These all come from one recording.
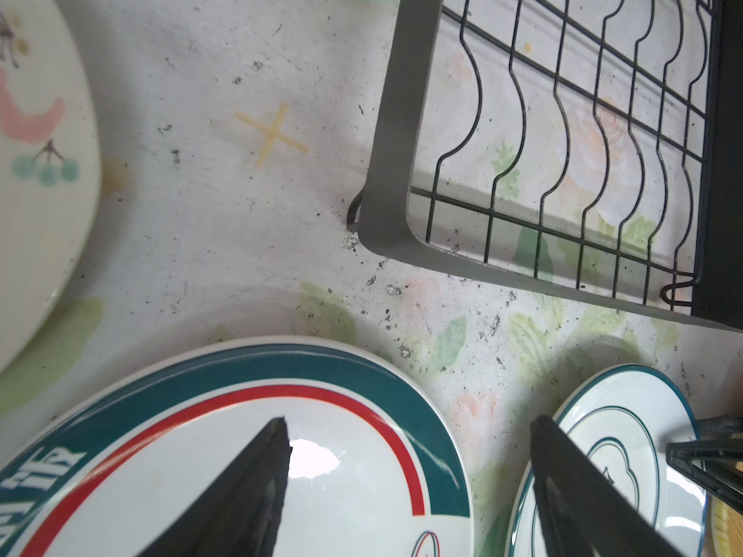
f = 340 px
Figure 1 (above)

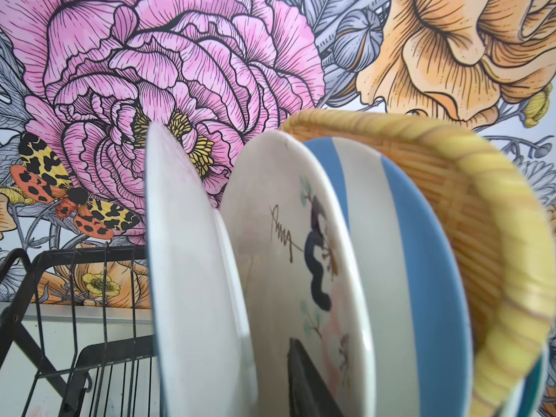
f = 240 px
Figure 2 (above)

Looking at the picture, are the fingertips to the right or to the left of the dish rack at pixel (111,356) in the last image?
right
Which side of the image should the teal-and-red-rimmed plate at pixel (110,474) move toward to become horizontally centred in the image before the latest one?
right
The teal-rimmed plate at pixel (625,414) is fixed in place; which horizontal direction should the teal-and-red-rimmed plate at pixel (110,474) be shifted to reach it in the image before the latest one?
right
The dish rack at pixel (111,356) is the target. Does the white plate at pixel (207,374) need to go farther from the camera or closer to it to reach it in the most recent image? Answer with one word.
farther
